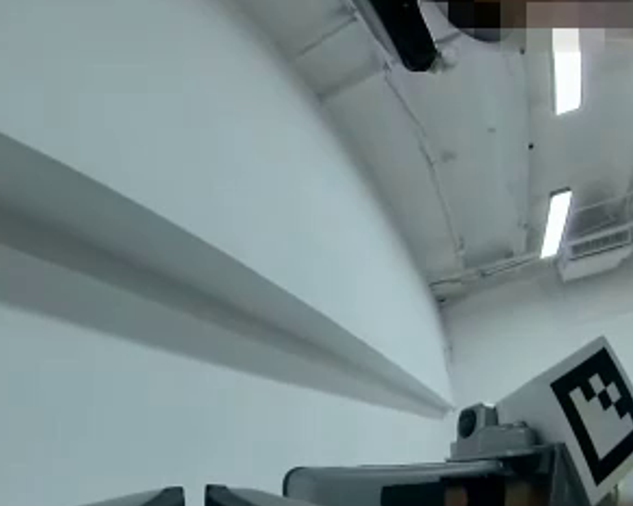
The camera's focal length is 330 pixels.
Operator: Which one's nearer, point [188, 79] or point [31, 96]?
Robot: point [31, 96]
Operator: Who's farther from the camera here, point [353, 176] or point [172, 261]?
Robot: point [353, 176]
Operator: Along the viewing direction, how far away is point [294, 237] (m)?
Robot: 0.853
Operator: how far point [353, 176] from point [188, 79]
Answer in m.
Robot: 1.335
